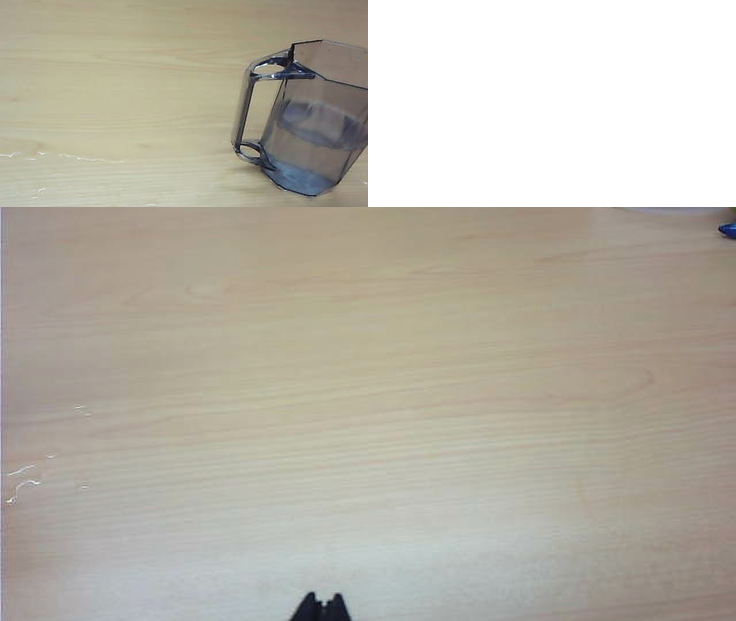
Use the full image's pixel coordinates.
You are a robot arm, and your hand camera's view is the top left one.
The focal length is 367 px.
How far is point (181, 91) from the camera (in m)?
0.43
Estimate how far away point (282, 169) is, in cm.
29.7
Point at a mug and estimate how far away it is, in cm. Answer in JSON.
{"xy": [311, 119], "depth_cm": 25.9}
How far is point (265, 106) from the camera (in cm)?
41.6
